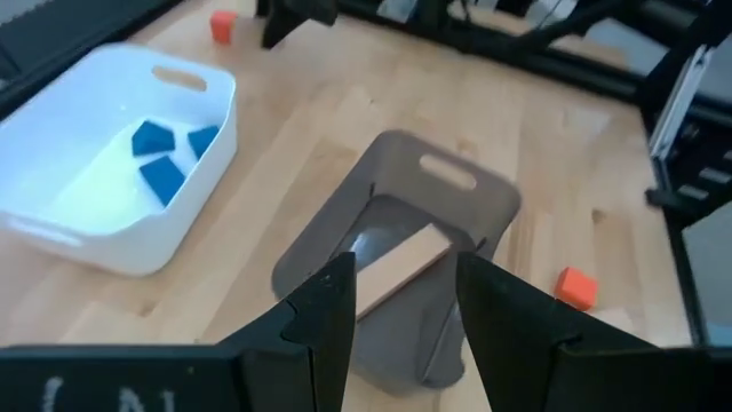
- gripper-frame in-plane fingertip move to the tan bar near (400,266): 2 cm to the right / 11 cm down.
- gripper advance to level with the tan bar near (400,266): 20 cm.
